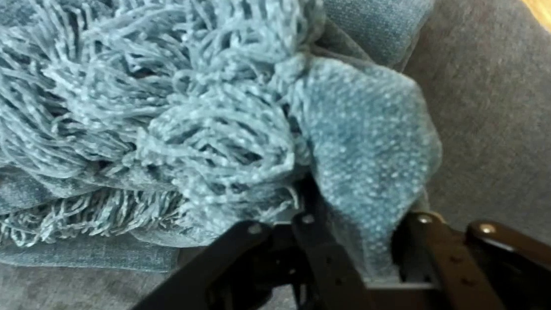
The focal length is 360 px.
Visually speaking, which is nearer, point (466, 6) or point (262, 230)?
point (262, 230)

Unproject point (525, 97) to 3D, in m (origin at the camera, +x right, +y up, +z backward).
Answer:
(0.282, 0.065, -0.411)

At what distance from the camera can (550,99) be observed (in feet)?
1.385

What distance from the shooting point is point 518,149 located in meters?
0.415

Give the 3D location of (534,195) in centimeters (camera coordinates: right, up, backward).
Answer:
(31.3, -5.0, -43.6)

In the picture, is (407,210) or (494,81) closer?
(407,210)

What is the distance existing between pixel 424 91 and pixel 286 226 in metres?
0.301

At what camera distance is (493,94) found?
39.8 centimetres

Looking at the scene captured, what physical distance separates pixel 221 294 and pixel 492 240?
0.276ft

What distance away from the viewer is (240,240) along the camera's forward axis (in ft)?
0.371

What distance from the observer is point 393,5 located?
0.295m

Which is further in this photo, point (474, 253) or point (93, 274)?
point (93, 274)

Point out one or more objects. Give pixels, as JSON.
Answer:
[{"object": "blanket", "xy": [367, 127]}]

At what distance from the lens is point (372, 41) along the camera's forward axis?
300 millimetres

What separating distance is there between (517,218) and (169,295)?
1.572 ft

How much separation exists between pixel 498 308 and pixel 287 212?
9.1 cm

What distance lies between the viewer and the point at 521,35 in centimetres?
41.3

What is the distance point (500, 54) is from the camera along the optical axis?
400 millimetres
